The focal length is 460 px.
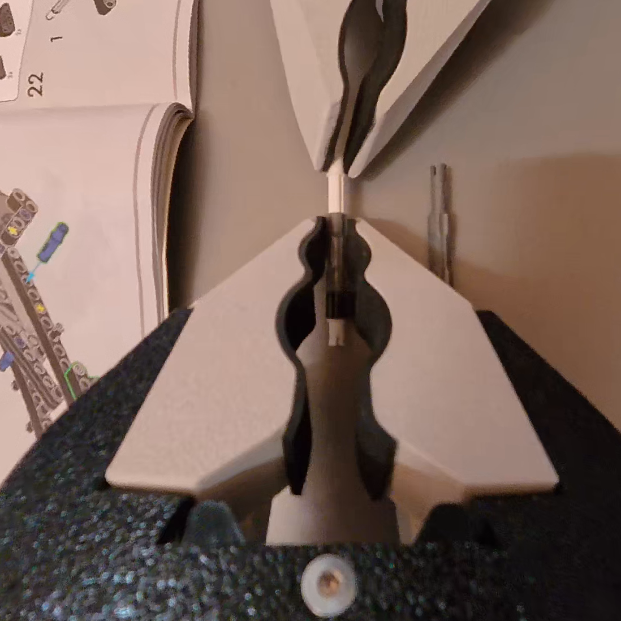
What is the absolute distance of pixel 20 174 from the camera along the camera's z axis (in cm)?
14.9

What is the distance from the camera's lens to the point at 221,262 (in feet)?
0.527

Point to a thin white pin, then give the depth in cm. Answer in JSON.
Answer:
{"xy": [335, 193], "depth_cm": 13.9}

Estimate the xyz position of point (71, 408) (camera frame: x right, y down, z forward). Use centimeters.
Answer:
(-3.9, 1.5, 7.9)

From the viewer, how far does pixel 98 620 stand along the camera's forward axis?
0.051 metres

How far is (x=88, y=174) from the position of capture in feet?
0.477

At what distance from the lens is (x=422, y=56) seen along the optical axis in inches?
4.42

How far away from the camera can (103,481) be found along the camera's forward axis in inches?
2.69

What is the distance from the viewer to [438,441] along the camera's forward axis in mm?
71

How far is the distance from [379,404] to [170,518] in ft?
0.113

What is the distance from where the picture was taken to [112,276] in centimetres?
15.1

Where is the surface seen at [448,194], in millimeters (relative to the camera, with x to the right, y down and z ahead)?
(46, -39, 146)
